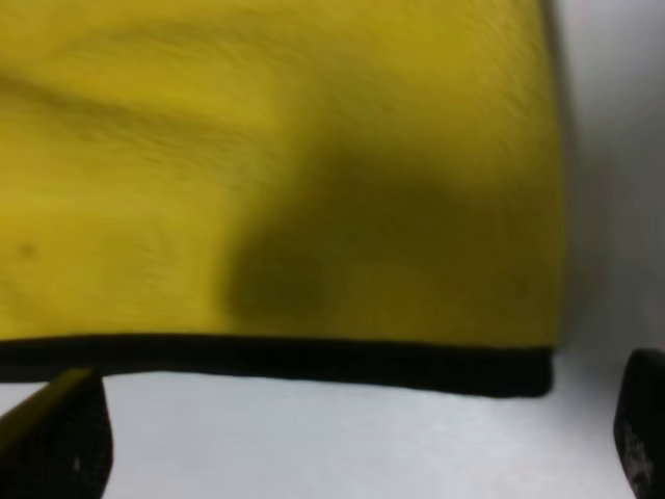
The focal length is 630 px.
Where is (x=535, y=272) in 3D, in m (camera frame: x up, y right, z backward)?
(-0.005, 0.040, -0.123)

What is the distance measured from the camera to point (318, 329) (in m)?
0.139

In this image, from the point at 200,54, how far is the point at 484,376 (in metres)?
0.089

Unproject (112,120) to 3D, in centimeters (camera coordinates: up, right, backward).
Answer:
(2.8, -4.8, -14.0)

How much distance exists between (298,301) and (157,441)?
0.061m

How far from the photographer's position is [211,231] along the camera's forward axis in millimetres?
139

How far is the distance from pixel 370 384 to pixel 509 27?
7.8 centimetres

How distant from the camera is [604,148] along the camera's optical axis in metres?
0.116

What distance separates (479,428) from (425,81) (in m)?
0.071

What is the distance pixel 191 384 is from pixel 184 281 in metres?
0.031

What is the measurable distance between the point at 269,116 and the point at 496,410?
7.6 centimetres

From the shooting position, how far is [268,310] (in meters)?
0.140

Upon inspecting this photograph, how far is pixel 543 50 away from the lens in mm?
117

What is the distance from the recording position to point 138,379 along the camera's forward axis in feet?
0.543

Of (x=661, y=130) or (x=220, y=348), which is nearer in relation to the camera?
(x=661, y=130)

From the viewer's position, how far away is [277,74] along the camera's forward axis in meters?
0.129

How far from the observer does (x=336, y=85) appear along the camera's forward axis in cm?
12.7

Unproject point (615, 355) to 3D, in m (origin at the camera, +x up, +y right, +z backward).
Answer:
(-0.020, 0.054, -0.120)

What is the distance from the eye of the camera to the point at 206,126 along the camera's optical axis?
13.5 cm
